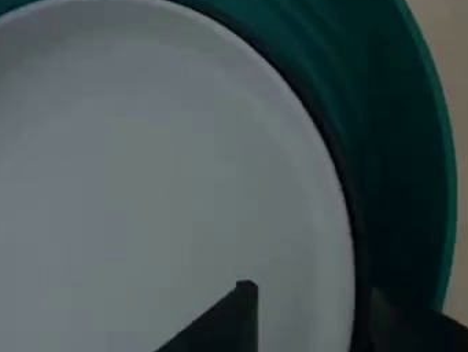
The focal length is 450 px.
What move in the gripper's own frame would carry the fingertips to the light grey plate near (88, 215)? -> left by 87 mm / up by 1 mm / forward by 69 mm
